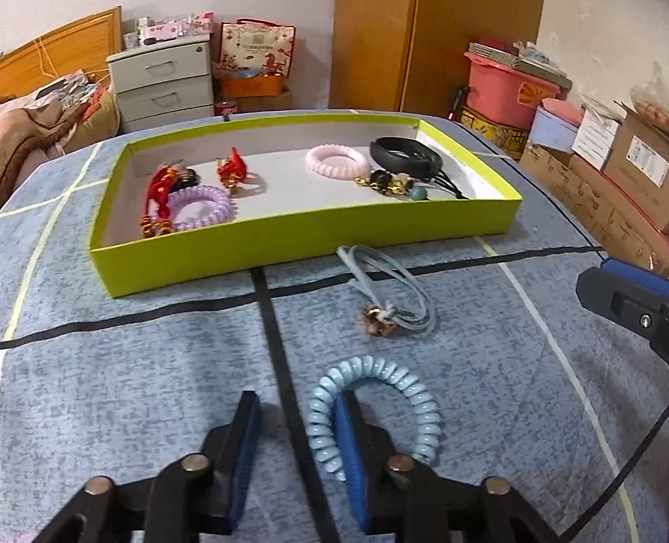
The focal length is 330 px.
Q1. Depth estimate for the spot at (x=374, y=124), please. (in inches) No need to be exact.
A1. 11 in

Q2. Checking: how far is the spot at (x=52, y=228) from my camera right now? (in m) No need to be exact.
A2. 0.18 m

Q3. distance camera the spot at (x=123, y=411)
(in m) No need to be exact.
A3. 0.10 m

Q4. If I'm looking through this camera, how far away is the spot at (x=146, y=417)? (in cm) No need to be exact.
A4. 10 cm

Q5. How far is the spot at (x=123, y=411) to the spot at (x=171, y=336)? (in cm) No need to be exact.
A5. 4 cm

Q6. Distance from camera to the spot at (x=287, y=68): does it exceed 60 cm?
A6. yes

